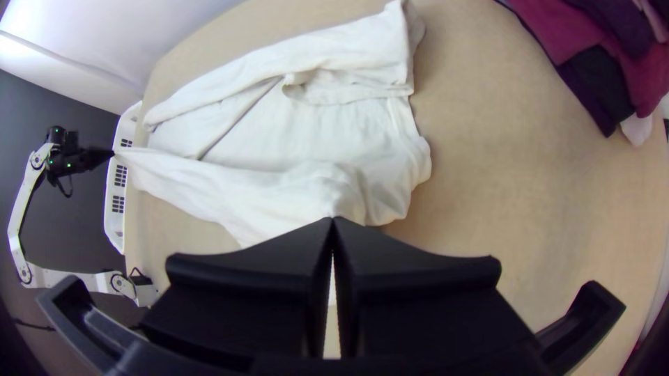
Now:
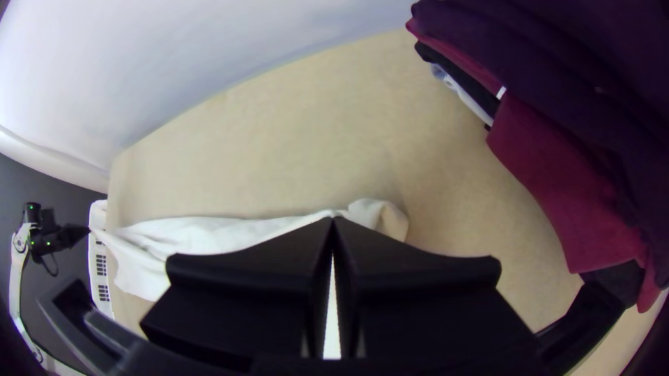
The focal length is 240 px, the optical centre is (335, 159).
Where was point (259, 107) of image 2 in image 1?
out of view
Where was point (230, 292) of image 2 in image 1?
on the gripper
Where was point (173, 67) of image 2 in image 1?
out of view
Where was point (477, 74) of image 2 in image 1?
out of view
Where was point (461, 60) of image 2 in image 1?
out of view
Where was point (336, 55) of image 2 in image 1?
out of view
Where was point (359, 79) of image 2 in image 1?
out of view
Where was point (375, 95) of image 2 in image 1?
out of view
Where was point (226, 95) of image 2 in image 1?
out of view
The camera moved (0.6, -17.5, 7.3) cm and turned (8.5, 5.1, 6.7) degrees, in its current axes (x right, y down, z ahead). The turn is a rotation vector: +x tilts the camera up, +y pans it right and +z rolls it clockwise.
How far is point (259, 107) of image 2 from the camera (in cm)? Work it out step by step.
Same point in image 1: out of view, so can't triangulate
Depth: about 28.4 cm
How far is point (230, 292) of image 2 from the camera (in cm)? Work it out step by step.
Same point in image 1: it moves with the camera, so can't triangulate
Depth: about 3.6 cm
